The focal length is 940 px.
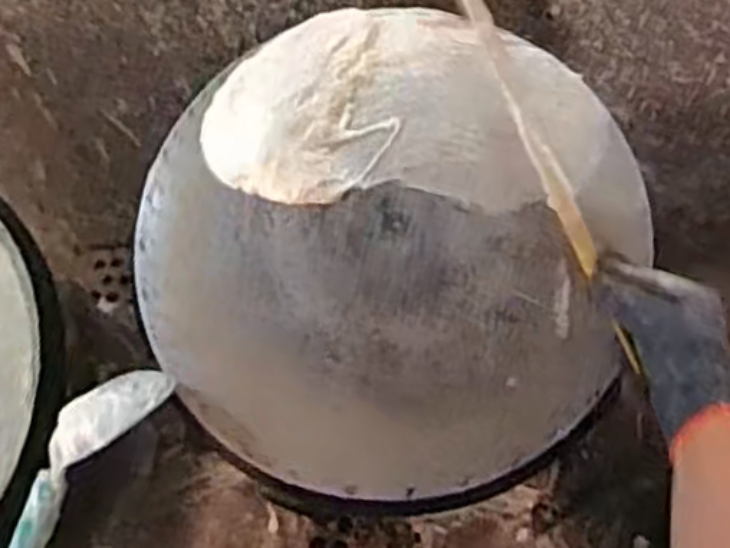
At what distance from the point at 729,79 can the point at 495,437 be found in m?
0.637

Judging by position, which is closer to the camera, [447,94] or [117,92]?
[447,94]

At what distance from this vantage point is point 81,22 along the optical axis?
1059 millimetres

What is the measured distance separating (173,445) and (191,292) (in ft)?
1.421

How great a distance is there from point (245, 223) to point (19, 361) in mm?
188

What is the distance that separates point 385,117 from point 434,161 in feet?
0.176

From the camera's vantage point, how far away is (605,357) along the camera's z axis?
0.679 meters

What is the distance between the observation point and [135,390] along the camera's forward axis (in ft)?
2.109

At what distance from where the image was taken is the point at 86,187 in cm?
142.1

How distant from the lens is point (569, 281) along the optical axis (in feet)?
2.268

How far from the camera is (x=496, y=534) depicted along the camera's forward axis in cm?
146.4

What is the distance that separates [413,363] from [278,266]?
125 mm

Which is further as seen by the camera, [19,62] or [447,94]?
[19,62]

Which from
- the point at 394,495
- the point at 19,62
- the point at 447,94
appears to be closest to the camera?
the point at 394,495

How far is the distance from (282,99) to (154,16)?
37.3cm

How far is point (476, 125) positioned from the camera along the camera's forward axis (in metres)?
0.729

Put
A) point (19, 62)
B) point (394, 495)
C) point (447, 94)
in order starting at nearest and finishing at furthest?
1. point (394, 495)
2. point (447, 94)
3. point (19, 62)

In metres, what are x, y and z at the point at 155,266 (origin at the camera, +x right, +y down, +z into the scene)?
(-0.155, -0.006, 0.722)

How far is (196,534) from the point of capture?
58.58 inches

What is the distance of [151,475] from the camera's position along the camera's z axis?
42.45 inches

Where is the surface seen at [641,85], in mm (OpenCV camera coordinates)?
(330, -225, 1090)

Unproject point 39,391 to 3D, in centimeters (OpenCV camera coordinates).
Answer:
(-23.3, 8.4, 70.4)

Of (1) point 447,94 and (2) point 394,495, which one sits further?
(1) point 447,94
